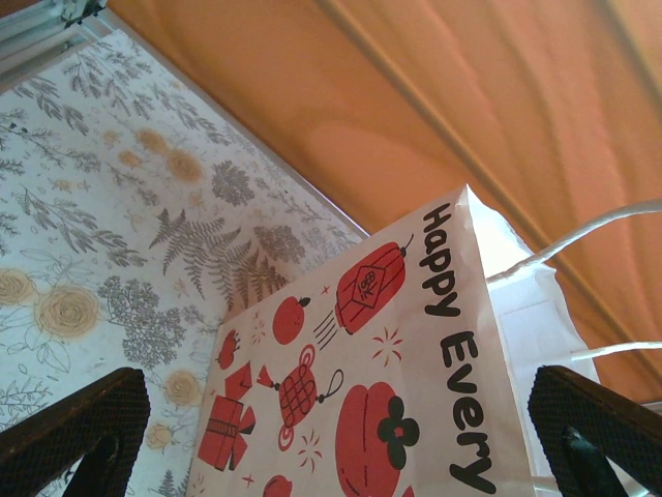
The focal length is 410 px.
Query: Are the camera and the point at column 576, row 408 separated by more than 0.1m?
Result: no
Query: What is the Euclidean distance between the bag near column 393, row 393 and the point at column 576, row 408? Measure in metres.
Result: approx. 0.127m
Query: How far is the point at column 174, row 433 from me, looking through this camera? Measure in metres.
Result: approx. 0.313m
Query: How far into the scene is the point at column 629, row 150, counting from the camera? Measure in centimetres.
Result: approx. 49.9cm
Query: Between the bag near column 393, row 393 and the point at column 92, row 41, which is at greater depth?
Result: the point at column 92, row 41
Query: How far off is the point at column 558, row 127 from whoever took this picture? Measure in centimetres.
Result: approx. 49.6cm
